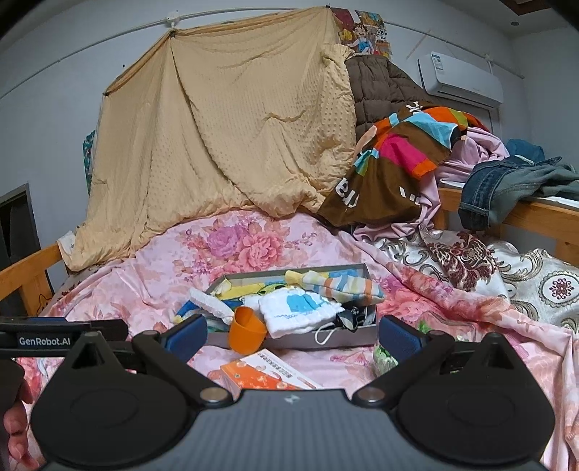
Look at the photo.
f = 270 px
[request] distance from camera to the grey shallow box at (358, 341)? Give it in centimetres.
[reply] 37.7 cm
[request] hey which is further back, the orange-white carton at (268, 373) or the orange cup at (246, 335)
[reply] the orange cup
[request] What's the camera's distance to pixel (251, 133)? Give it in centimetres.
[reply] 104.3 cm
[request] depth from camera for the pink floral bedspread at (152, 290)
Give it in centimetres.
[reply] 59.9 cm
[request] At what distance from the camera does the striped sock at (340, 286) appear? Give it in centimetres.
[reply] 41.0 cm
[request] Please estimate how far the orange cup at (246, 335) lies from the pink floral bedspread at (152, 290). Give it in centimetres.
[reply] 37.4 cm
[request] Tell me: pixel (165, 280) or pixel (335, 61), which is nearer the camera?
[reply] pixel (165, 280)
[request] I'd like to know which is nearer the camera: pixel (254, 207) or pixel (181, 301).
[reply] pixel (181, 301)
